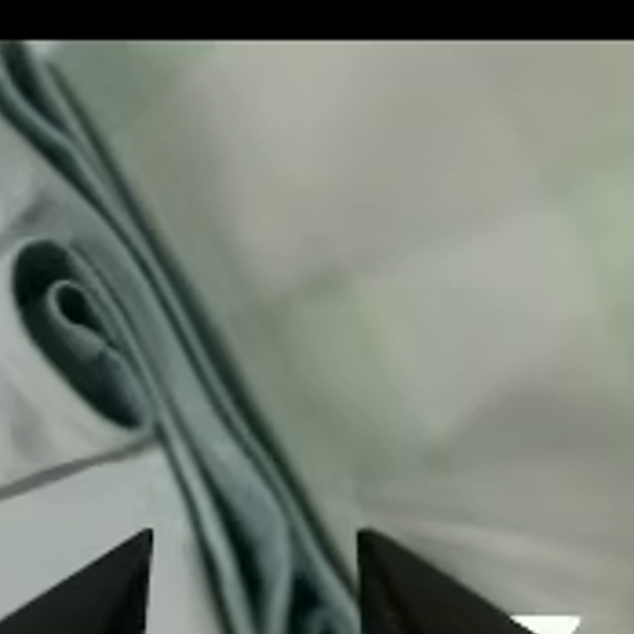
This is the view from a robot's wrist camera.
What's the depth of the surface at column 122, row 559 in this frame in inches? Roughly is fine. roughly 7 inches
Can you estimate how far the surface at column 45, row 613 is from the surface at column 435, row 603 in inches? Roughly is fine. roughly 3 inches
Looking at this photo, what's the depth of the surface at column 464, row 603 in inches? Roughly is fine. roughly 6 inches
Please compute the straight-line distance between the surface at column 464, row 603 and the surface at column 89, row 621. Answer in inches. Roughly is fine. roughly 3 inches
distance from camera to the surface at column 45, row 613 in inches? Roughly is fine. roughly 5 inches
